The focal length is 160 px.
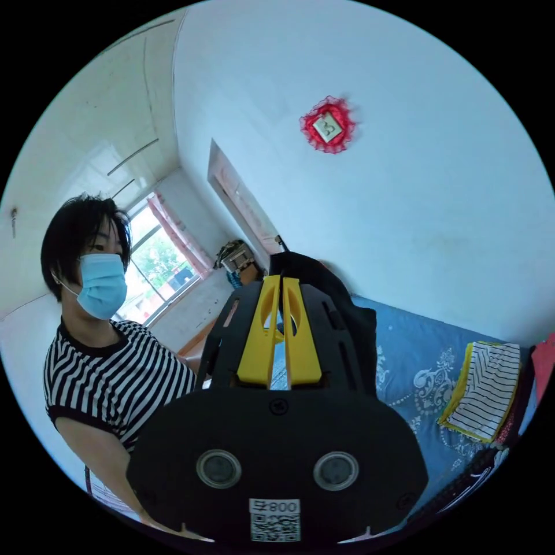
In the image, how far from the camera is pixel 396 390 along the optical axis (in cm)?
49.7

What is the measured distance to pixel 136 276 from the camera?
267.6 centimetres

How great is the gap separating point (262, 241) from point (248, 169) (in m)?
1.187

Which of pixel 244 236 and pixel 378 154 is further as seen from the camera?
pixel 244 236

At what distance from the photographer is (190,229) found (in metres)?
2.784

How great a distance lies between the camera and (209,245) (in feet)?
9.728

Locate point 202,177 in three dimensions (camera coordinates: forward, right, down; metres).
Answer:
(2.026, -1.173, -1.580)

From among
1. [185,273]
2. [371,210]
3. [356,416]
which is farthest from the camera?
[185,273]

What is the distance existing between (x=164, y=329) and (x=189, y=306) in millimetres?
795

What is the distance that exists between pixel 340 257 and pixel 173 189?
3.371 metres

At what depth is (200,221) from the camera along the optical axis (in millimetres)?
2842

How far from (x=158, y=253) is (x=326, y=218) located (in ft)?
11.162

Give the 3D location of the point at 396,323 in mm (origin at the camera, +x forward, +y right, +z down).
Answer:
(744, 655, 235)

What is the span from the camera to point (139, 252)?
8.578 feet

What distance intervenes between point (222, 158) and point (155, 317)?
3.328 meters

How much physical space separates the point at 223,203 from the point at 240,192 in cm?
55.7

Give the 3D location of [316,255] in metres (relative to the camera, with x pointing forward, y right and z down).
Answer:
(1.185, 0.284, -0.190)

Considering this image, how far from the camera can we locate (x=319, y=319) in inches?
3.19

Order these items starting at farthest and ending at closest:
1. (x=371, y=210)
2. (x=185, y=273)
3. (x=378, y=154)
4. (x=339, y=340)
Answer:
(x=185, y=273), (x=371, y=210), (x=378, y=154), (x=339, y=340)

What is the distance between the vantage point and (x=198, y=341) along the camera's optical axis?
3184 mm

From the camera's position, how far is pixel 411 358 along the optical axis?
557 millimetres

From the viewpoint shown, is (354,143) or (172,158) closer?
(354,143)
